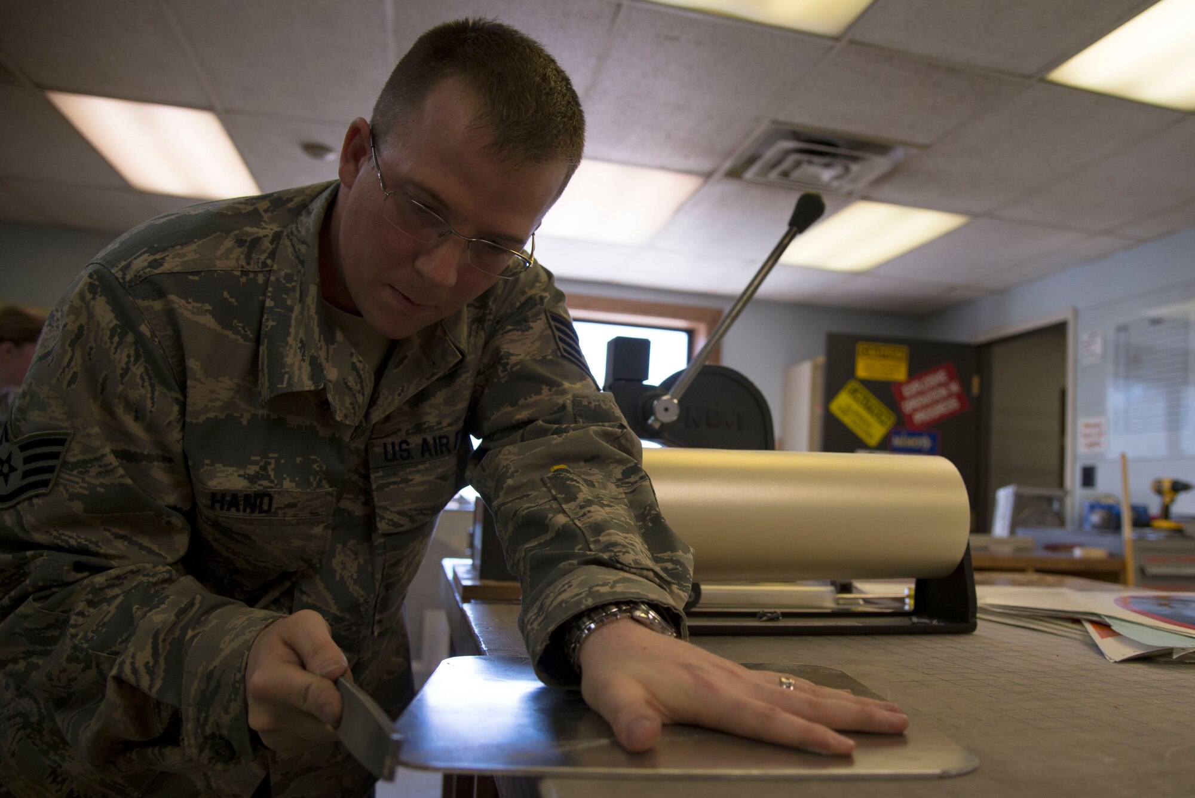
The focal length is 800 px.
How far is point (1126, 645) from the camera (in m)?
0.768
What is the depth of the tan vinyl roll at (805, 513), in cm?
85.3
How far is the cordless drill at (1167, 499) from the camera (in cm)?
322.3
